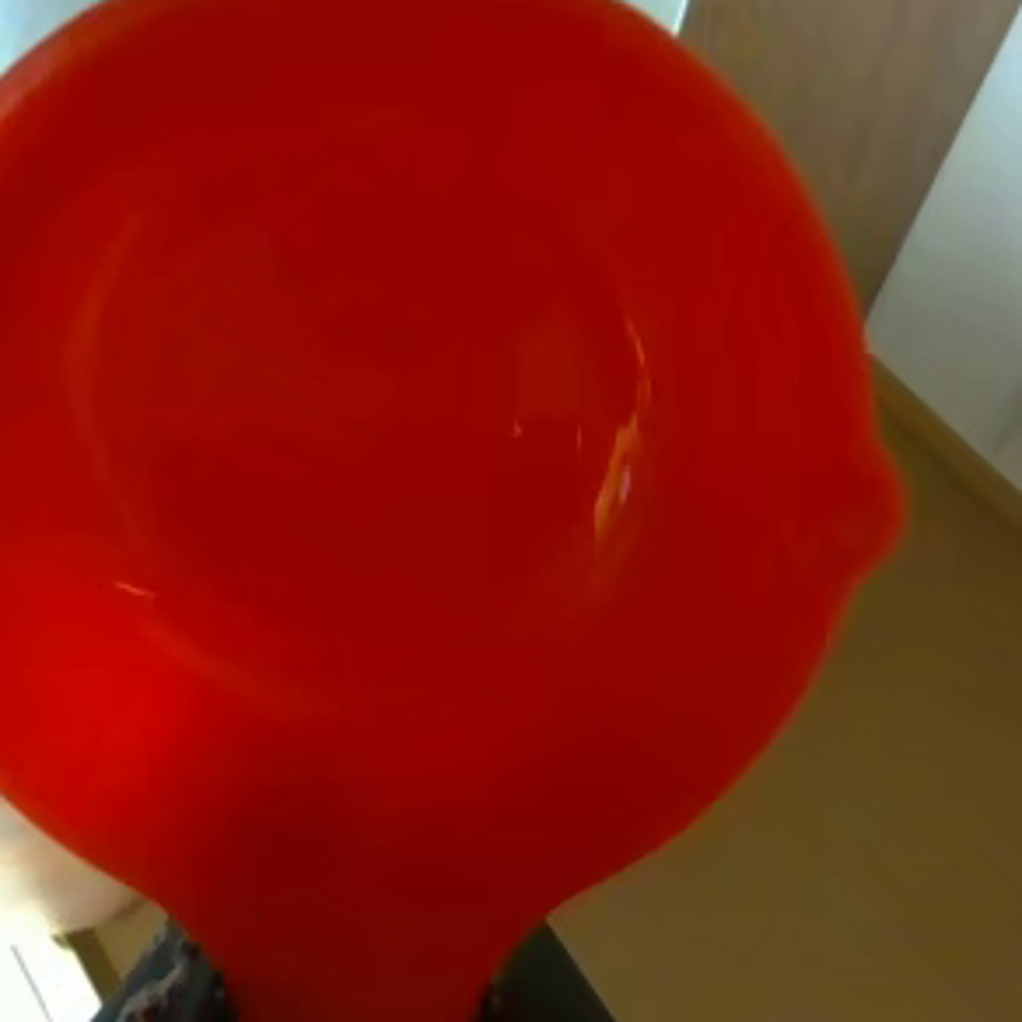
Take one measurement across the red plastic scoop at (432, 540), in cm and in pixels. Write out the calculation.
True span: about 6.0 cm
Edges: (73, 27), (649, 849)
Span in pixels = sqrt((649 - 73)^2 + (849 - 27)^2) = 1004 px
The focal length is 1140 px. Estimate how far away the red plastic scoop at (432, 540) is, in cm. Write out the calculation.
Depth = focal length * true span / span in pixels = 1140 * 6.0 / 1004 = 6.8 cm
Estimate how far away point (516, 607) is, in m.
0.075
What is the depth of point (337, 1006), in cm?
7.0
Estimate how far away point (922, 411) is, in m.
0.949
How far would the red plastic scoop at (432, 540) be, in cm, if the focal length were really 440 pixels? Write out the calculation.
Depth = focal length * true span / span in pixels = 440 * 6.0 / 1004 = 2.6 cm
